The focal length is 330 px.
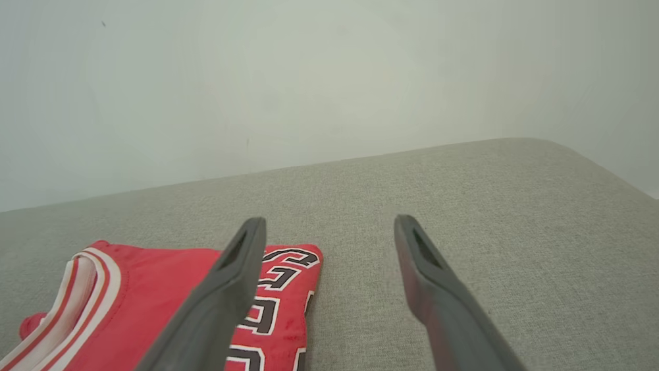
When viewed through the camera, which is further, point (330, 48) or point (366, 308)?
point (330, 48)

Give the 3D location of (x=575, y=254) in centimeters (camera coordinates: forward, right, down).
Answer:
(24.0, 19.4, 5.3)

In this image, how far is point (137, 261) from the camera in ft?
0.876

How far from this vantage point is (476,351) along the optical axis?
0.060m

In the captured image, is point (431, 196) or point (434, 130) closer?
point (431, 196)

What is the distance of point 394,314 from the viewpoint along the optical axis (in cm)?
21.6

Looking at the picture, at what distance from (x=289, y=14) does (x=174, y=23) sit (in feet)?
0.654

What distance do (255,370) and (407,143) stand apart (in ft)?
1.811

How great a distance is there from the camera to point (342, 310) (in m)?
0.226

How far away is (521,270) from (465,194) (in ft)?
0.380

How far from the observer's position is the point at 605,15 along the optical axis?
0.539 meters

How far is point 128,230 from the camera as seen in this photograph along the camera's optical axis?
0.376 m

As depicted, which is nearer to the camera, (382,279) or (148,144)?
(382,279)

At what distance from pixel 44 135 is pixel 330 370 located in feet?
2.572

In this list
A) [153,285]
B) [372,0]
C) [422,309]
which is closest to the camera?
[422,309]

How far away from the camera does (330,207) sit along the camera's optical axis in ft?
1.147

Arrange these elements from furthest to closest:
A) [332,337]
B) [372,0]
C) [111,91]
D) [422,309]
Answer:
[111,91] → [372,0] → [332,337] → [422,309]

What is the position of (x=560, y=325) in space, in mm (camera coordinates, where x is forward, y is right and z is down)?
(189, 147, 88)

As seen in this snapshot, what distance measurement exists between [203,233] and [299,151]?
1.159 feet

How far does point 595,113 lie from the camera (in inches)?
23.92

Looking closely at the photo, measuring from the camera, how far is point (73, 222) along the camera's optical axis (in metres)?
0.426

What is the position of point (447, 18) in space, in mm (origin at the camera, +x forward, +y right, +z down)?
(558, 198, -279)

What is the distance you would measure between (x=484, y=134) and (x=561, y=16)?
223 millimetres
